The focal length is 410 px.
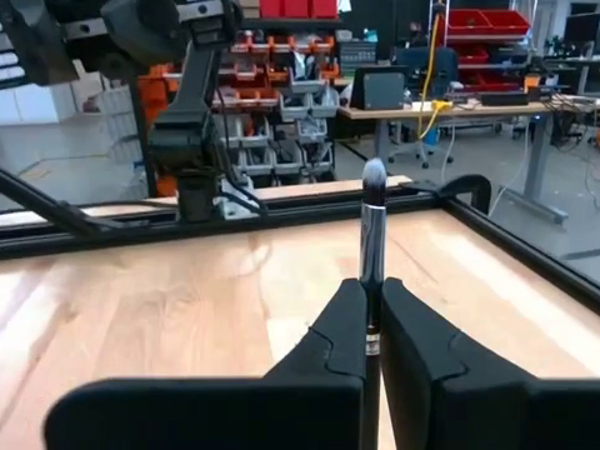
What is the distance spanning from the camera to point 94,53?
0.306 meters

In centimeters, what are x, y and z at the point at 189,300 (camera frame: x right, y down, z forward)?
(-11.1, 7.7, 42.0)

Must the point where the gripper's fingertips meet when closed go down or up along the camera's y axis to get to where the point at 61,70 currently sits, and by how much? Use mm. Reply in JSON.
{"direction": "up", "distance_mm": 123}

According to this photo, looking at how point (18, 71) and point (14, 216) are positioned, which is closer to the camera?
point (18, 71)

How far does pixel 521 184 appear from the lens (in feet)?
10.397

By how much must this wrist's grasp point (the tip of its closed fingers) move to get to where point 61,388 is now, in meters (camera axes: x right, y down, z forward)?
(-0.198, 0.104, 0.210)

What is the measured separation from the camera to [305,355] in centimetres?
6.6

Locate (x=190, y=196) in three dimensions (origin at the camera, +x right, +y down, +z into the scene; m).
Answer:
(-0.144, -0.037, 0.550)

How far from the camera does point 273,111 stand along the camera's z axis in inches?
79.05

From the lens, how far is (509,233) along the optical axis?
0.499 meters

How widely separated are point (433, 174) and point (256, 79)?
1.854 metres

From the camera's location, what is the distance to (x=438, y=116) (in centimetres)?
210.5

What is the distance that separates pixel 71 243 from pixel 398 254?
0.410m

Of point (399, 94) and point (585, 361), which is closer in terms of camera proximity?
point (585, 361)

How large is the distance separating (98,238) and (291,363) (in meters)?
0.537

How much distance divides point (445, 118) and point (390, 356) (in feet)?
7.581

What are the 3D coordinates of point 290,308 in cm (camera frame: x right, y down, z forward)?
(-0.8, 8.2, 39.9)

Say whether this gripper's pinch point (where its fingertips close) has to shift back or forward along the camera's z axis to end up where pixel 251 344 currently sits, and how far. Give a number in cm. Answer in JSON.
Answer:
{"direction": "forward", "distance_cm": 24.4}

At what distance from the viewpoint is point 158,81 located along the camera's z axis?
7.106 feet

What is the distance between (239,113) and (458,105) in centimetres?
122.3

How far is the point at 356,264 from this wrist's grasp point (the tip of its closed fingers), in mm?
367

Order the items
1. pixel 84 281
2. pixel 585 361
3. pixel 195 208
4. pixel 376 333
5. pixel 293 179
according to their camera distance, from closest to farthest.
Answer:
pixel 376 333 < pixel 585 361 < pixel 84 281 < pixel 195 208 < pixel 293 179

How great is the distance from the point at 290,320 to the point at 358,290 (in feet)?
0.969

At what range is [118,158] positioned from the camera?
259.0cm

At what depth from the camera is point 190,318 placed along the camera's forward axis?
393 mm

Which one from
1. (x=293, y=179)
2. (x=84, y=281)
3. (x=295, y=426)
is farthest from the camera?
(x=293, y=179)

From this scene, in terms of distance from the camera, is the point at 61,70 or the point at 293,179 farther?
the point at 293,179
